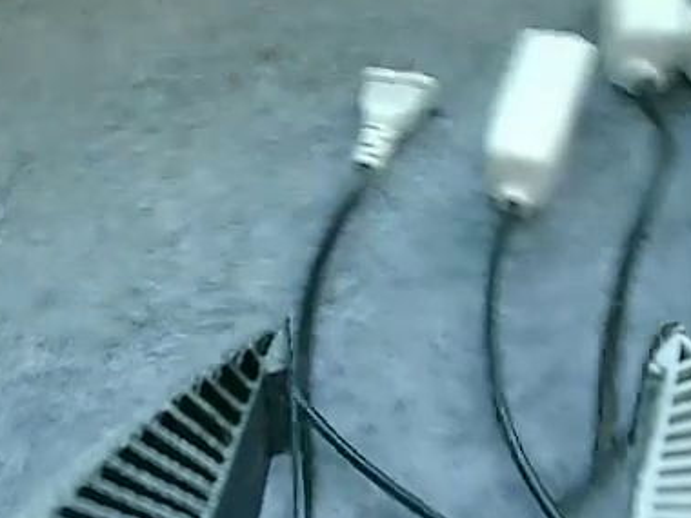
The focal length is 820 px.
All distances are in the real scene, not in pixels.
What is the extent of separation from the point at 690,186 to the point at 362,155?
0.095m

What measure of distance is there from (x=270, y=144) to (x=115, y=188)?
0.177 ft

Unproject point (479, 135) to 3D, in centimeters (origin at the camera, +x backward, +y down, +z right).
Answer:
(-25.3, -3.8, 4.1)

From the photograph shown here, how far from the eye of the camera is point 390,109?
256mm

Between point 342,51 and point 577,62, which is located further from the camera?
point 342,51

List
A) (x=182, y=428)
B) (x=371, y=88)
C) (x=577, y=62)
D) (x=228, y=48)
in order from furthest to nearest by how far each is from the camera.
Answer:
(x=228, y=48), (x=371, y=88), (x=577, y=62), (x=182, y=428)

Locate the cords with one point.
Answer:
(613,309)

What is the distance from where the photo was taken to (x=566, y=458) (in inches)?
7.95

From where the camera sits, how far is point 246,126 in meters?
0.274

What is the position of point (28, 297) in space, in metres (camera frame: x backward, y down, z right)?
(-0.257, 0.012, -0.099)

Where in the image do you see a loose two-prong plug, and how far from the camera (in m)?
(391, 113), 0.256 m

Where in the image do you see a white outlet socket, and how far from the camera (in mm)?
(540, 117), 225 mm

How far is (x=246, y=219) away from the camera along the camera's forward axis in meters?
0.255

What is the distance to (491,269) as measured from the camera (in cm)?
22.9

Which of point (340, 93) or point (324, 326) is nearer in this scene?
point (324, 326)

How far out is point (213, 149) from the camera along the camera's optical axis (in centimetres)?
27.1

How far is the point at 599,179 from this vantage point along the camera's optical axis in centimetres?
23.7

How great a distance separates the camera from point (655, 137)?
9.42 inches

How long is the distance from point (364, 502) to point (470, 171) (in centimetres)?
10.1
